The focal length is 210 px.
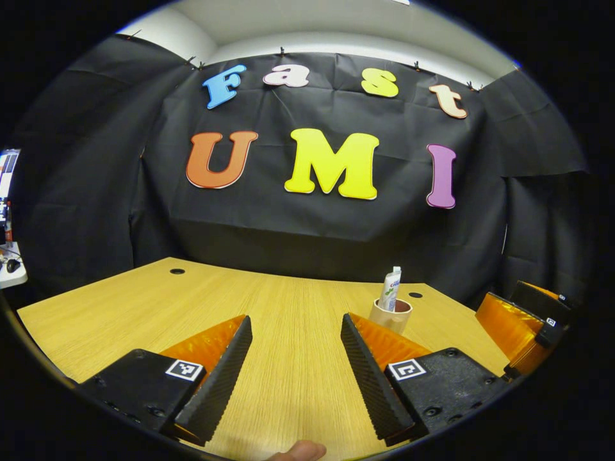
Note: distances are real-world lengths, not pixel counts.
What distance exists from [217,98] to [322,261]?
33.54 inches

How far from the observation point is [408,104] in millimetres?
633

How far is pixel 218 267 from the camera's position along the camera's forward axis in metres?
0.637

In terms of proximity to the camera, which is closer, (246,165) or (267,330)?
(267,330)

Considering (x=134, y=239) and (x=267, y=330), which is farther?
(x=134, y=239)

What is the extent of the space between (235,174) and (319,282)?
0.484m

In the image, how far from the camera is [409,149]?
2.103ft

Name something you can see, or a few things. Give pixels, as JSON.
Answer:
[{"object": "cup", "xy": [390, 315]}, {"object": "toothpaste", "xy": [389, 290]}]

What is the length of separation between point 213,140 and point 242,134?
0.368 ft

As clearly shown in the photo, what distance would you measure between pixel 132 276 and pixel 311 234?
0.566 m

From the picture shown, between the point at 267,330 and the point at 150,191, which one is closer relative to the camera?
the point at 267,330

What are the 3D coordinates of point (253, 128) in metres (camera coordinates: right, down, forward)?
(-0.192, -0.422, 0.639)

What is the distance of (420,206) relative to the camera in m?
0.638

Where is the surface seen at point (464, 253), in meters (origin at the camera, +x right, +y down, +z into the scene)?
(0.623, 0.096, 0.635)

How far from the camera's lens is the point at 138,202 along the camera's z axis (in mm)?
583

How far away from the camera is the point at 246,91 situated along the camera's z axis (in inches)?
24.99

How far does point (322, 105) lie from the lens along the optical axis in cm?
63.4

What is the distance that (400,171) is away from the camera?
2.107 ft
